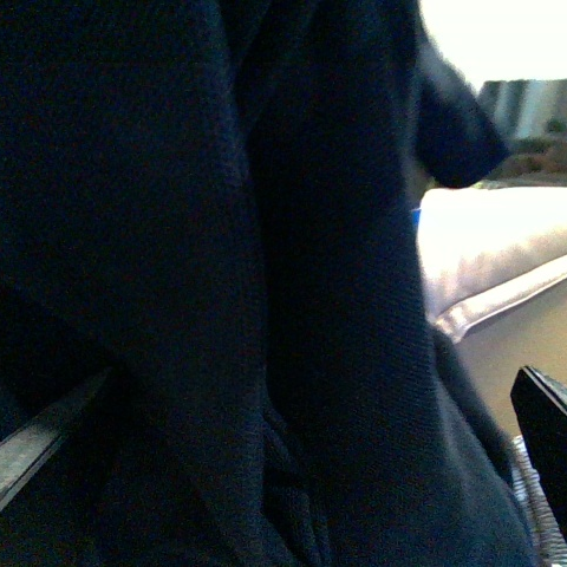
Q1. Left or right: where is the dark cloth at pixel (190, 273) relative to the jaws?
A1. Left.

